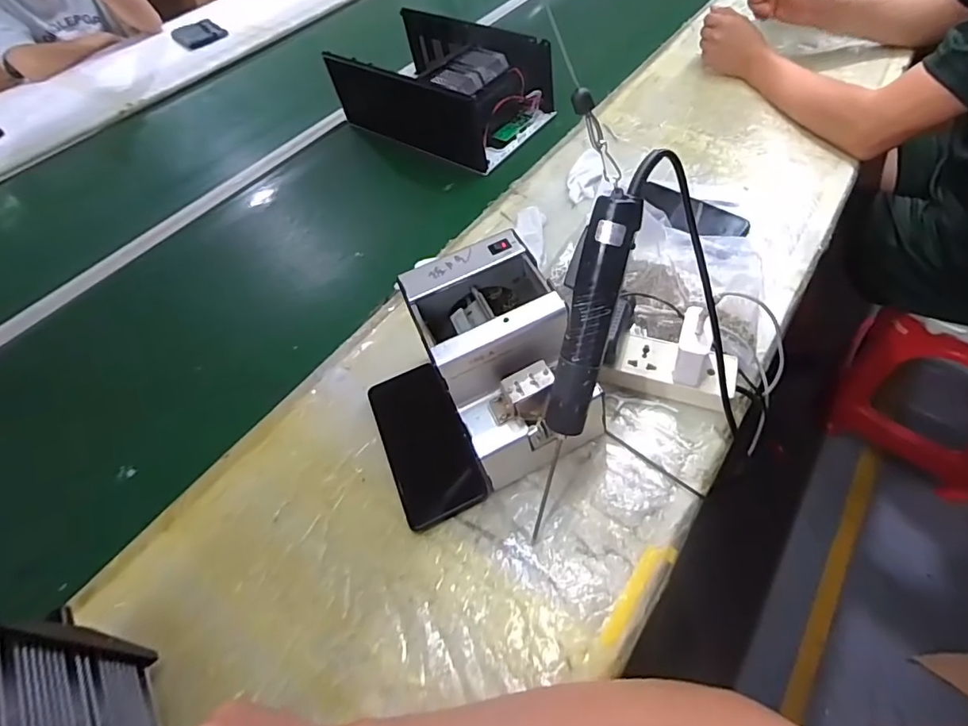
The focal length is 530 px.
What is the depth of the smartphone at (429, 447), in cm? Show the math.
Edge pixels: (397, 376), (453, 516)
Real size across the line of sight ≈ 15.3 cm
Size in pixels = √((453 − 397)² + (516 − 376)²) = 151 px
Depth = focal length × real size ÷ size in pixels = 530 × 15.3 ÷ 151 = 53.7 cm
